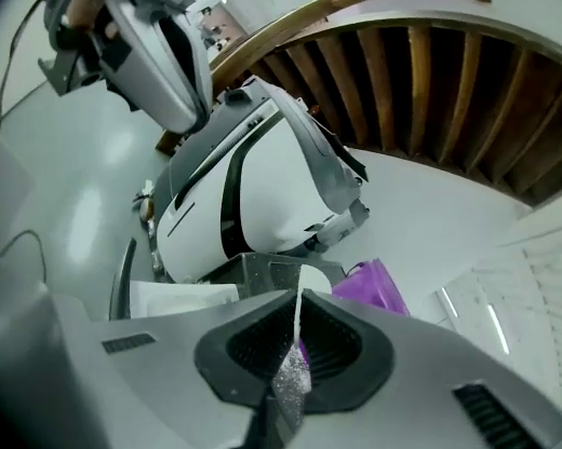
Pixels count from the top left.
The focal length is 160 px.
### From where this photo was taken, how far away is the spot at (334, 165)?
433 millimeters

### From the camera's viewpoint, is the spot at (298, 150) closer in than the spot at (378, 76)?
Yep

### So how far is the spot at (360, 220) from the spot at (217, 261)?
1009 millimeters

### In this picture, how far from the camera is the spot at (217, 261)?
558 millimeters

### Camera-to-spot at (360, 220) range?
1134 millimeters

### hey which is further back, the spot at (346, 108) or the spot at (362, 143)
The spot at (362, 143)

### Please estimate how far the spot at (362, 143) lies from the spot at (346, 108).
528 millimeters

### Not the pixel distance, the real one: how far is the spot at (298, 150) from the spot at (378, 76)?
995 millimeters

